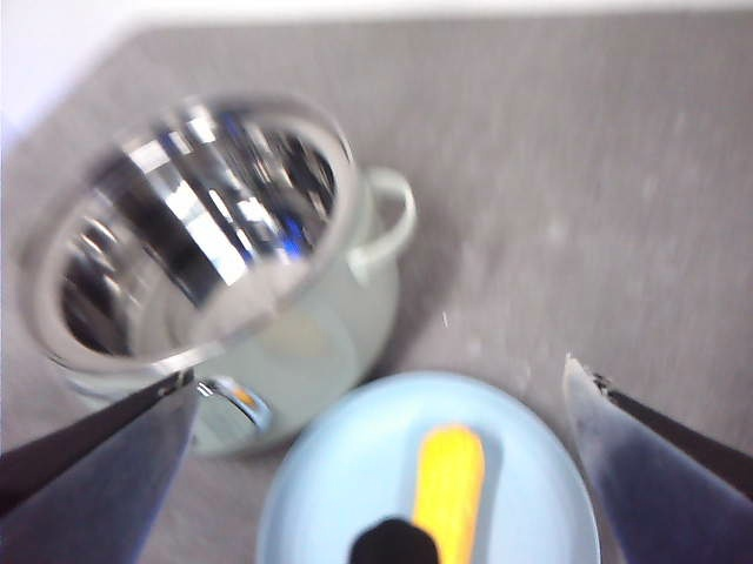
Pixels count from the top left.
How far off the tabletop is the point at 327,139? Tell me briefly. Its height is 14 centimetres.
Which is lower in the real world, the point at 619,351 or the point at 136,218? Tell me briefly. It's the point at 619,351.
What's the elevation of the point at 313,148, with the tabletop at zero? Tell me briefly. It's 13 centimetres up.
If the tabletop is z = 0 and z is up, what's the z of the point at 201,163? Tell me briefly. It's 12 centimetres up.
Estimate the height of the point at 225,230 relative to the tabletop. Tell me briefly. Its height is 6 centimetres.
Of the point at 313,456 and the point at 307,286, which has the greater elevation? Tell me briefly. The point at 307,286 is higher.
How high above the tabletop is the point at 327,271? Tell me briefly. Its height is 13 centimetres.
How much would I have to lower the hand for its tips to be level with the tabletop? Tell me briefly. The tips are 24 centimetres up.
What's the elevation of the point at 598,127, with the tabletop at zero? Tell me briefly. Its height is 0 centimetres.
